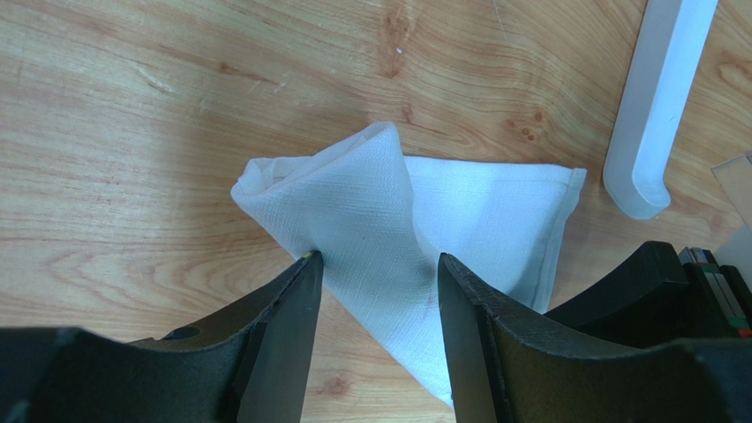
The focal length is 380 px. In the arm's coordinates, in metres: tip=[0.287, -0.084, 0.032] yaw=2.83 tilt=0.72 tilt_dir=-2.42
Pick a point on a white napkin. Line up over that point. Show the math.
White napkin: at (361, 203)
Spot straight below the gripper: (376, 259)
Offset right in the image ≈ -0.007 m
Offset up in the image ≈ 0.024 m
Image right, in the arm's axes = (cos(yaw), sin(yaw)) = (cos(2.83), sin(2.83)) = (-0.952, 0.307)
Image up, in the arm's axes = (-sin(yaw), cos(yaw)) = (-0.307, -0.952)
Move = offset right × image right + offset up × image up = -0.007 × (-0.952, 0.307) + 0.024 × (-0.307, -0.952) = (-0.001, -0.025) m
New position = tip + move = (0.287, -0.084) + (-0.001, -0.025) = (0.286, -0.109) m
Length of the move = √((-0.001)² + (-0.025)²) = 0.025 m
Lined up before moving (within 0.02 m)? 0.025 ≥ 0.02, so no
